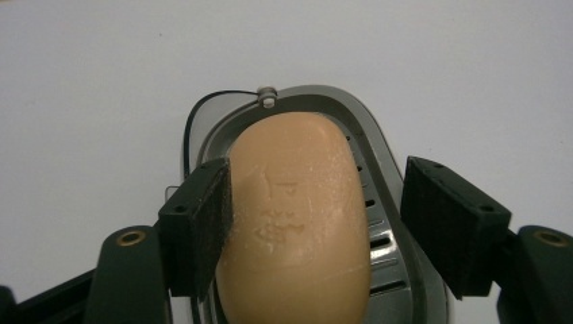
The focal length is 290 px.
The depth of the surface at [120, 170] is 17.3 centimetres.
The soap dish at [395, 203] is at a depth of 10.9 centimetres.
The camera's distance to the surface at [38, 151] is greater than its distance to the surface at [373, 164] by 5.6 centimetres.
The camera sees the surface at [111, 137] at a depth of 18.4 centimetres.
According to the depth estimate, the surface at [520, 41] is 23.6 centimetres from the camera.
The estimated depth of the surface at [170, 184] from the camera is 16.9 centimetres.
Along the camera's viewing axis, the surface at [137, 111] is 19.4 centimetres out.
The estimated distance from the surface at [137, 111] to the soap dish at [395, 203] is 17.1 centimetres.
